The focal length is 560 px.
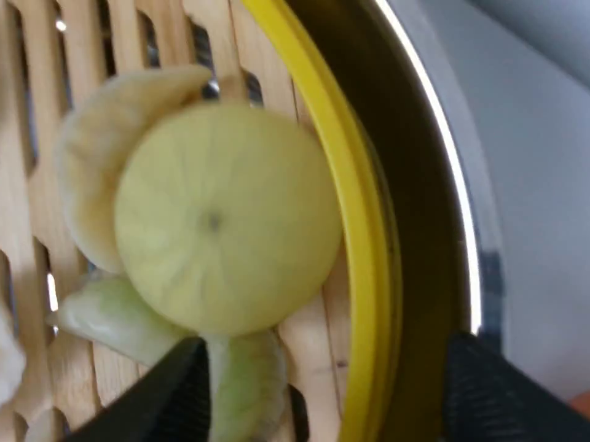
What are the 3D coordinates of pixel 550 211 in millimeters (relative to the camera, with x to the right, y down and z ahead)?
(84, -3, 181)

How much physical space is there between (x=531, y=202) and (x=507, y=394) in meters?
0.109

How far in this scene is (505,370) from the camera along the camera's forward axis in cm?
9.5

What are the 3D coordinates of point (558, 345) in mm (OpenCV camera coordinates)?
(85, 41, 179)

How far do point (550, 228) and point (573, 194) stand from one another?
13mm

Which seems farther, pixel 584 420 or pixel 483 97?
pixel 483 97

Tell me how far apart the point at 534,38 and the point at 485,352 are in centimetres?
12.8

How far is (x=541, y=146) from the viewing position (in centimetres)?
18.2

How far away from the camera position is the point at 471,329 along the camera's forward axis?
0.123m

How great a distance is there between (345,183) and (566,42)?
4.52 inches

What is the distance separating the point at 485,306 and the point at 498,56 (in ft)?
0.320

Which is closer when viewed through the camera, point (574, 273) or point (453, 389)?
point (453, 389)

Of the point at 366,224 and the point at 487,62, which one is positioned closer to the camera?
the point at 366,224

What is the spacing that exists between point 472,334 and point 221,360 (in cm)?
5.7

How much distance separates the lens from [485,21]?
0.182 metres

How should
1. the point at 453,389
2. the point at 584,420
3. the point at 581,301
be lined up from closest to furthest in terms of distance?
the point at 584,420 < the point at 453,389 < the point at 581,301

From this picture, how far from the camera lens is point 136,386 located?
9.4 cm

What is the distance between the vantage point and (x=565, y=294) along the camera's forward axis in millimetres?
180

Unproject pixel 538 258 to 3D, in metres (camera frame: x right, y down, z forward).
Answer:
(0.080, 0.012, 0.181)

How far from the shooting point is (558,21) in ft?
0.593

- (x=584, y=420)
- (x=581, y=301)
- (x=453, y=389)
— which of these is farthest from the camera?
(x=581, y=301)

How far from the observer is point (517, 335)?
0.597 feet

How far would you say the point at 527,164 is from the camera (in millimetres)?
182
